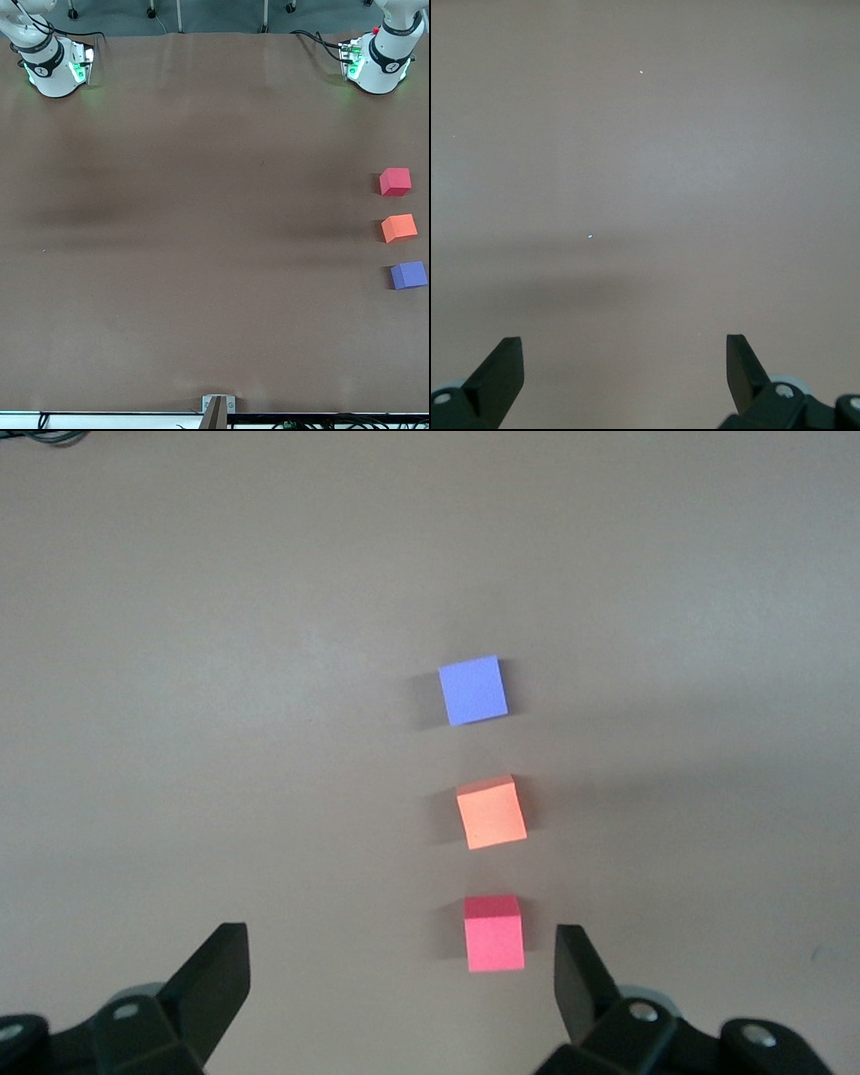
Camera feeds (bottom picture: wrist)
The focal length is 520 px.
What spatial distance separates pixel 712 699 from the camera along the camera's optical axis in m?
0.578

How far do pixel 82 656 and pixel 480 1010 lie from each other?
0.638 meters

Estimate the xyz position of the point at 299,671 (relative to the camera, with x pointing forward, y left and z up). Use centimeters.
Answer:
(59.3, 15.4, 9.9)

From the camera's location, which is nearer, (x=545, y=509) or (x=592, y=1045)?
(x=592, y=1045)

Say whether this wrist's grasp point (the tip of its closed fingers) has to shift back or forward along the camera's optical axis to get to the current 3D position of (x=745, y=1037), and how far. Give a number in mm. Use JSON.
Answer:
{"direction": "back", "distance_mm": 69}

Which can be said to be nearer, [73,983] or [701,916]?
[701,916]

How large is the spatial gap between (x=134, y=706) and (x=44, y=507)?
239mm

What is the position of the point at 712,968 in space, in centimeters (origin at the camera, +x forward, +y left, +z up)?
(62.1, -33.5, -25.2)

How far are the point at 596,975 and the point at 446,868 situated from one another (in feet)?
1.657

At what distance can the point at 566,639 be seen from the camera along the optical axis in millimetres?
576

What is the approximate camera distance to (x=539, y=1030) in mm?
642

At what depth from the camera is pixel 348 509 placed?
1.860 feet

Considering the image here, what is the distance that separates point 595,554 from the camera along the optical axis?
0.562 m

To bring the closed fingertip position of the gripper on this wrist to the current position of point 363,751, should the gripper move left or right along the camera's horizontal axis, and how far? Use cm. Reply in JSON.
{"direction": "left", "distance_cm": 7.1}

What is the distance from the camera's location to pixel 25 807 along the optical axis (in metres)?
0.628

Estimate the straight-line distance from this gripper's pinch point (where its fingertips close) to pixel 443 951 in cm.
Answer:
49.9

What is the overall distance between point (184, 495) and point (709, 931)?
783 mm

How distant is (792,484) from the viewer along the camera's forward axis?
1.789 ft

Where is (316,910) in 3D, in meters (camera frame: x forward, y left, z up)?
(0.632, 0.143, -0.185)

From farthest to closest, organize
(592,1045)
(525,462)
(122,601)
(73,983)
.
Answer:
1. (73,983)
2. (122,601)
3. (525,462)
4. (592,1045)

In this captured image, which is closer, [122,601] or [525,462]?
[525,462]

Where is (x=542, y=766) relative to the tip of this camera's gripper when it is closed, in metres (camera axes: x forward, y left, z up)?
(0.432, -0.134, 0.053)

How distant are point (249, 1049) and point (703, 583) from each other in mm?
782

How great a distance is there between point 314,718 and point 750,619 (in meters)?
0.496

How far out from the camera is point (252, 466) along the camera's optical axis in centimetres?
56.5

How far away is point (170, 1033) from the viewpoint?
0.343 feet

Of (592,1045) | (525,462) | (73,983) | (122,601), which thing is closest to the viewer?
(592,1045)
